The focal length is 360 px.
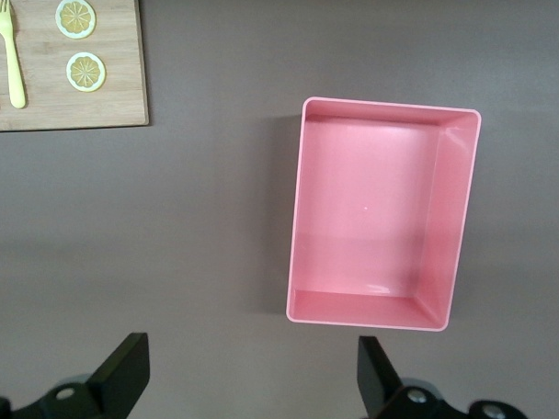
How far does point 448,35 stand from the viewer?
1.806 feet

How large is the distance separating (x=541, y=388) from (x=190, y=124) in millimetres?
781

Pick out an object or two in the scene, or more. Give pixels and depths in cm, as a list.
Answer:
- salmon-pink bin (456, 221): 51.0 cm
- wooden board (66, 106): 56.5 cm

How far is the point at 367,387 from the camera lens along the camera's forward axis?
132mm

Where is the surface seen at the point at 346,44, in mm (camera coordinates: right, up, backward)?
(104, 257, -554)

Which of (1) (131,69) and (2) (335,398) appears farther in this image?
(2) (335,398)

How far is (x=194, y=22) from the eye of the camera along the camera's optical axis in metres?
0.552

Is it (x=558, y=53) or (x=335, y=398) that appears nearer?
(x=558, y=53)

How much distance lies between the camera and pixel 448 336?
0.629 metres

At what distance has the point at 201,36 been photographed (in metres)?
0.555

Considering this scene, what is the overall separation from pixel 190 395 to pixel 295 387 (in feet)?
0.641

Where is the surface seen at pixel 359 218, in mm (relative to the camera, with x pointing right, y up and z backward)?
(134, -15, -595)

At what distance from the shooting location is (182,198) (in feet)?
1.955

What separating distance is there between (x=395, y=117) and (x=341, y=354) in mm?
419

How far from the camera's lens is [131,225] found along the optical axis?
0.604m

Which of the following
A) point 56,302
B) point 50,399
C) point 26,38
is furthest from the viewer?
point 56,302

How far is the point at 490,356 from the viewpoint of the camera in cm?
63.3

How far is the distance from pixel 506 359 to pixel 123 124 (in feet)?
2.555
